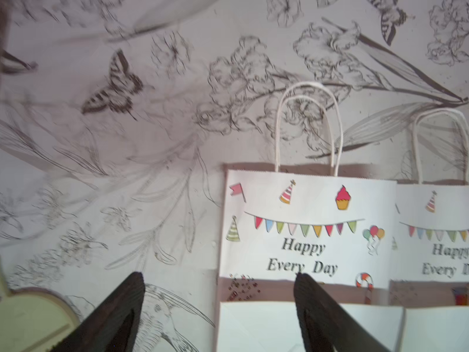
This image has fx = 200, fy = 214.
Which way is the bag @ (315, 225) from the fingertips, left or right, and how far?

12.1 cm right

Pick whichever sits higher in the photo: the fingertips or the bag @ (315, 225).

the bag @ (315, 225)

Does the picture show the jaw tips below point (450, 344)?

no

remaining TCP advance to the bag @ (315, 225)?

13.5 cm

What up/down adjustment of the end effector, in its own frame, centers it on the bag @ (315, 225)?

8.3 cm down

